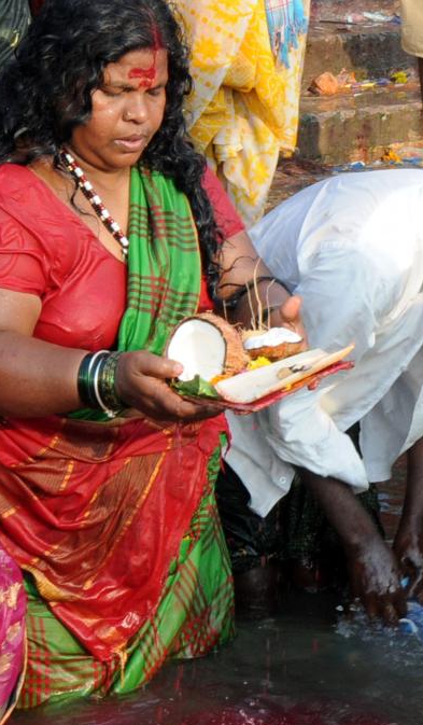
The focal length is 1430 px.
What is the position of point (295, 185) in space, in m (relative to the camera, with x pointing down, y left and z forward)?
(-0.78, -0.37, 6.39)

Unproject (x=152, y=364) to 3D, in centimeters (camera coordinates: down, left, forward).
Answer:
(0, 12, 279)

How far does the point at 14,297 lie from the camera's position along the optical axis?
3.04m

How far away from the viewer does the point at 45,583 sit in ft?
10.7

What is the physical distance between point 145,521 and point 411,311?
37.6 inches

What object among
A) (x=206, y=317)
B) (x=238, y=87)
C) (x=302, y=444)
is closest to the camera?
(x=206, y=317)

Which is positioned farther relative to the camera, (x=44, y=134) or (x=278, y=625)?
(x=278, y=625)

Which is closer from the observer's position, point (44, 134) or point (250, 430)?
point (44, 134)

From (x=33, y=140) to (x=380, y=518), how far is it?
5.85ft

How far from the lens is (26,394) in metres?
2.97

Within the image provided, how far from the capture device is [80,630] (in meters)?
3.32

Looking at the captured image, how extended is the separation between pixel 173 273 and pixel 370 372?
77 centimetres

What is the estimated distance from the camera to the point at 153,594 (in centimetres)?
340

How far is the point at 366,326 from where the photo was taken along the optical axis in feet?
11.8

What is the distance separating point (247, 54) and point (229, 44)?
104 millimetres

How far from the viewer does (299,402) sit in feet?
11.9

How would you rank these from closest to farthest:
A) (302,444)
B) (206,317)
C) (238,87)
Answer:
(206,317) < (302,444) < (238,87)

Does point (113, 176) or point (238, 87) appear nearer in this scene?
point (113, 176)

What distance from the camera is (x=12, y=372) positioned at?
2.94 metres

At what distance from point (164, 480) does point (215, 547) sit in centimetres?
38

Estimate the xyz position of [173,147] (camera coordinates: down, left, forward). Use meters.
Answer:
(-0.52, 0.09, 3.47)

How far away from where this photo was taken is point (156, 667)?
11.3ft

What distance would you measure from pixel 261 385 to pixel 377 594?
96cm
